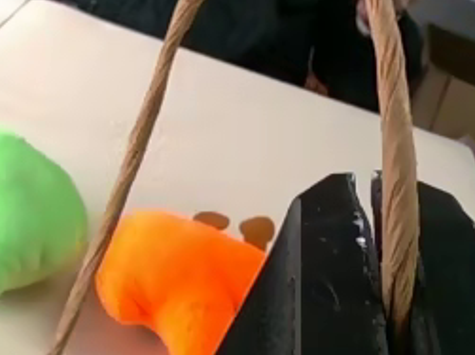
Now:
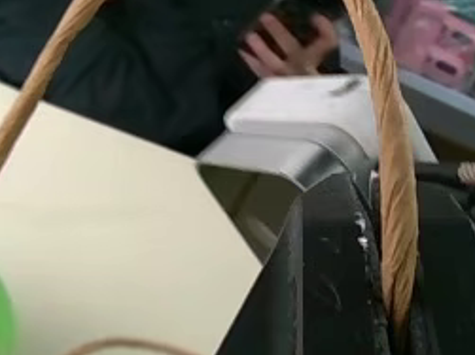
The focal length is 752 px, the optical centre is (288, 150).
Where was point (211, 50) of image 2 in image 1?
out of view
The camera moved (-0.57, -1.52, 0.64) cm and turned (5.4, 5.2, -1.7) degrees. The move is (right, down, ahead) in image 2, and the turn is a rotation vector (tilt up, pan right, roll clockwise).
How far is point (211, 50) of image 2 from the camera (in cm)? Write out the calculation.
Same point in image 1: out of view, so can't triangulate
Estimated depth: about 89.2 cm
